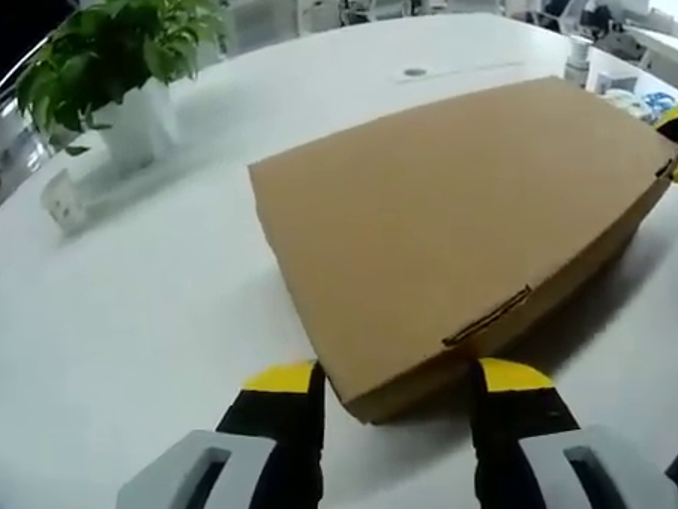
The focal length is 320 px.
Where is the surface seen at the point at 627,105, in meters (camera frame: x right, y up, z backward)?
(0.324, 0.166, -0.219)

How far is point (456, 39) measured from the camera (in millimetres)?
613

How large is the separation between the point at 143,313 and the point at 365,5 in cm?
286.6

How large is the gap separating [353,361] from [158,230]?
0.315m

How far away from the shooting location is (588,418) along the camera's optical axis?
0.432ft

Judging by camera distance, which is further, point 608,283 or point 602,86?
point 602,86

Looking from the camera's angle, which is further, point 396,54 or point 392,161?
point 396,54

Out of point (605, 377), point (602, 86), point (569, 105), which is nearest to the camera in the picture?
point (605, 377)

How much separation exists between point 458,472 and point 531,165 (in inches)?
6.98

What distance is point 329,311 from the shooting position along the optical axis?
0.386ft

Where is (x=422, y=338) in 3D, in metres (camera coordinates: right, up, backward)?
(0.027, -0.029, -0.102)

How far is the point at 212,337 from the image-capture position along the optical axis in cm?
22.8

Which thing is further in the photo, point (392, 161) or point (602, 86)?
point (602, 86)

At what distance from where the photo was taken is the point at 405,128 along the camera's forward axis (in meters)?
0.181

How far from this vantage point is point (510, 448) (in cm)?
5.4

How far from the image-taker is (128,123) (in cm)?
38.3

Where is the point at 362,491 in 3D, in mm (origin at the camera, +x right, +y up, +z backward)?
(6, -136, -145)

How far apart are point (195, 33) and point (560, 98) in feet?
1.733

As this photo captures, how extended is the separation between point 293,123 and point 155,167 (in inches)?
9.29

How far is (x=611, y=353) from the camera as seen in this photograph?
15.0cm

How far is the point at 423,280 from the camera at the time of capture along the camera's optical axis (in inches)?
4.55

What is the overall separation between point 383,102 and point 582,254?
379 millimetres

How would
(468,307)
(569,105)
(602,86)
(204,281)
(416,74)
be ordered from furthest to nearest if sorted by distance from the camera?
(416,74) → (602,86) → (204,281) → (569,105) → (468,307)
